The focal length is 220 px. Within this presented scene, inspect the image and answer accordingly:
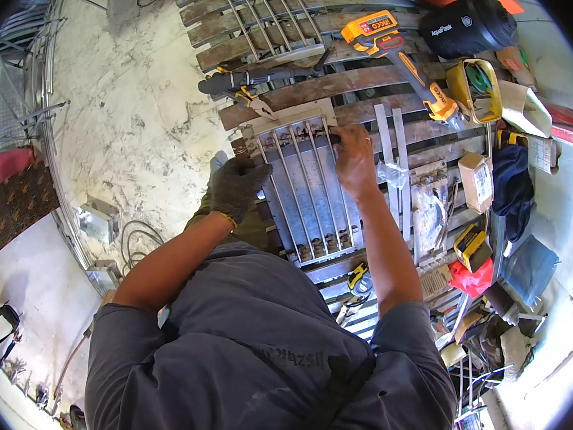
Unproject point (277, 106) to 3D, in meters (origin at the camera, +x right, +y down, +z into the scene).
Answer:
(-0.017, -0.228, 0.425)

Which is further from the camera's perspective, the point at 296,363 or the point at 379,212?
the point at 379,212

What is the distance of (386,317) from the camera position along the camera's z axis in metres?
0.352

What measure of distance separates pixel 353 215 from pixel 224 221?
0.315 meters

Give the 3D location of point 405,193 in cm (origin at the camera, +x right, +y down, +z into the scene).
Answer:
(30.9, -5.7, 51.1)

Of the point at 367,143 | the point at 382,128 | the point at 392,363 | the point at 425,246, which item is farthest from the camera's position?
the point at 425,246

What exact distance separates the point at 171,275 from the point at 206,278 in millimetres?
63

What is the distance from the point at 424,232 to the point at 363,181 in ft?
1.067

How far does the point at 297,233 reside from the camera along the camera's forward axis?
0.543 m

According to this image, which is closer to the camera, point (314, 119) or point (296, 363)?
point (296, 363)

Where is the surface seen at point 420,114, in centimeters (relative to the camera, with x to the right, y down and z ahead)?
(33.5, -25.0, 43.1)

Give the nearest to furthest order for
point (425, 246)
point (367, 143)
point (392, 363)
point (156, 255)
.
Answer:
point (392, 363) → point (156, 255) → point (367, 143) → point (425, 246)

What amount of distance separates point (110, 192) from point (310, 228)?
1.659 meters

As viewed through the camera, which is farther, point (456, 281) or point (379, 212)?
point (456, 281)

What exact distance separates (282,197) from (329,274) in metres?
0.263

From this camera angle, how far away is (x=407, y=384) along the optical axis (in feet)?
0.560

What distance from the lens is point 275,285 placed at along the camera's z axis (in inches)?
13.58

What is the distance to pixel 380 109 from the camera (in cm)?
43.0

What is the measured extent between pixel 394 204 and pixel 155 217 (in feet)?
5.031

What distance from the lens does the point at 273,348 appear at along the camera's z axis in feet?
0.794

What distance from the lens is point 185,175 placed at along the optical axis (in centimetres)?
132.0

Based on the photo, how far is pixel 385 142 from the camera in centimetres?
46.2

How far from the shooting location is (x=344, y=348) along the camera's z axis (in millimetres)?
231
